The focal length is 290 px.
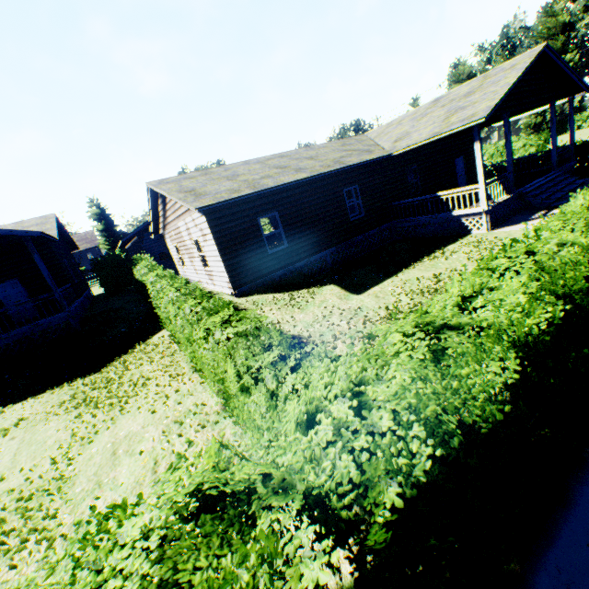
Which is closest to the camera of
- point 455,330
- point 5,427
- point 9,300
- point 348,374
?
point 348,374

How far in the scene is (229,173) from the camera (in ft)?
47.1

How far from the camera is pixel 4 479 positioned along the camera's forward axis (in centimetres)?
573

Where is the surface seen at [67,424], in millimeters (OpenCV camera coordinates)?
(-5606, 3218, 7277)

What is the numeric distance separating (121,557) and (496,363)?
3188mm

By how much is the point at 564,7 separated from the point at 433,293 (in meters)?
99.2

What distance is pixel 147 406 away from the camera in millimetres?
7250

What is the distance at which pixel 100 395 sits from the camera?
8.02m

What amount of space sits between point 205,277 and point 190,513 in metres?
13.6

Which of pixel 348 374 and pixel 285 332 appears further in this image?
pixel 285 332

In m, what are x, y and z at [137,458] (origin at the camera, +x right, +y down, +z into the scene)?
(-3.03, 3.18, 5.70)

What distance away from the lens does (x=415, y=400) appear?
7.23ft

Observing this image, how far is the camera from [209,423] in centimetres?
607

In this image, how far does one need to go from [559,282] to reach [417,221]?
13.0 meters

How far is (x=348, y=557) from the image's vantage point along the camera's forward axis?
2445mm

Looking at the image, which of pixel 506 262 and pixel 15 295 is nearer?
pixel 506 262

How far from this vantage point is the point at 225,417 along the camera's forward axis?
5602mm

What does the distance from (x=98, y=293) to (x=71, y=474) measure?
25698 millimetres

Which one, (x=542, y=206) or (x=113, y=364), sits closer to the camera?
(x=113, y=364)

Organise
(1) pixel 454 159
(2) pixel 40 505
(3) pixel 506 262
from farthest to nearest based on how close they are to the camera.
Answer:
1. (1) pixel 454 159
2. (2) pixel 40 505
3. (3) pixel 506 262

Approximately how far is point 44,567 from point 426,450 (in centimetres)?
273

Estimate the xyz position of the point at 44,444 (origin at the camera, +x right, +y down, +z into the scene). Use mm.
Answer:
(-5707, 3416, 6727)

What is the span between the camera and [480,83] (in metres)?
14.0
